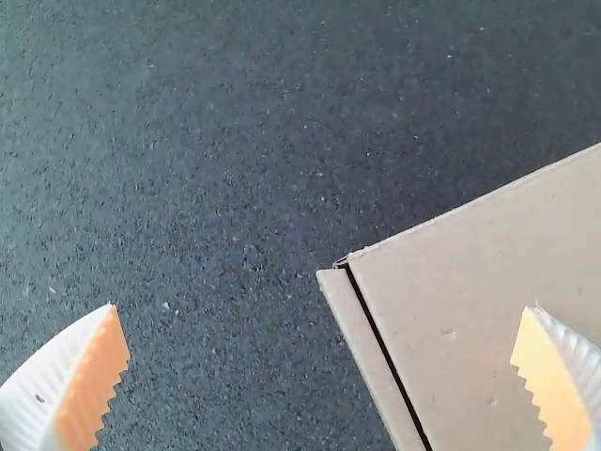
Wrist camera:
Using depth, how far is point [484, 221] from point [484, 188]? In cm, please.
9.6 cm.
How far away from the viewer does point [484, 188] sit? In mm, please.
211 mm.
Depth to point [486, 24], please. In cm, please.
22.6 cm.
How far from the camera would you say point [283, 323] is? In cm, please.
20.3 cm.
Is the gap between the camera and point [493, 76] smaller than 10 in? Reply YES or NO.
YES.
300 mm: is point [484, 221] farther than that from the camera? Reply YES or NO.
NO.
